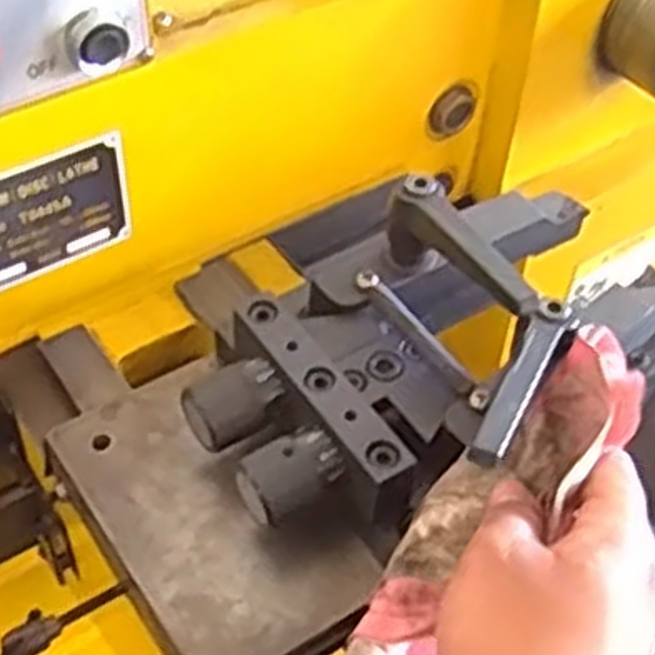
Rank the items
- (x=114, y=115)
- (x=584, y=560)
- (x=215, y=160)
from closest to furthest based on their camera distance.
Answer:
(x=584, y=560) < (x=114, y=115) < (x=215, y=160)

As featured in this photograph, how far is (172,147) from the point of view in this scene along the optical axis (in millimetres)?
565

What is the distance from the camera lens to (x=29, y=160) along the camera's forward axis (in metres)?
0.506

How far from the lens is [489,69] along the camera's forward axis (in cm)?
67.1

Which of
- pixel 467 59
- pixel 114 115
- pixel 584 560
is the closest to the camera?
pixel 584 560

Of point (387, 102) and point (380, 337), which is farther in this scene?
point (387, 102)

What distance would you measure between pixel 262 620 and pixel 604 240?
1.423 feet

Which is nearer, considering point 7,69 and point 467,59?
point 7,69

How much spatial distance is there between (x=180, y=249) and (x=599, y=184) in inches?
11.74

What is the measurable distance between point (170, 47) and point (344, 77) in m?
0.121

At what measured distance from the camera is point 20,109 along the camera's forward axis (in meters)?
0.487

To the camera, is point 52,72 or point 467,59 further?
point 467,59

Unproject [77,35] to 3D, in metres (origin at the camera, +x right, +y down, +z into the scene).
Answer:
(-0.110, -0.128, 0.473)

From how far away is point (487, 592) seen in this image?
34.7 cm

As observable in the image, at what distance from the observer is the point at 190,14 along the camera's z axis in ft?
1.763

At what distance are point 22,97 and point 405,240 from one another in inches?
7.25

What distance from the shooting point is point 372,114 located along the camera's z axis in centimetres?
64.0

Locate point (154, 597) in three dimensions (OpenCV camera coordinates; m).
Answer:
(-0.071, 0.110, 0.440)

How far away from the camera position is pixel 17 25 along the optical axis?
45.8cm

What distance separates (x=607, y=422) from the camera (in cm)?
39.3

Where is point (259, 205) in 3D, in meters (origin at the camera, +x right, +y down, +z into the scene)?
(-0.040, -0.071, 0.633)

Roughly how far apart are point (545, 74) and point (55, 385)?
13.63 inches

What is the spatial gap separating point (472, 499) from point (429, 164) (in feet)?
1.078
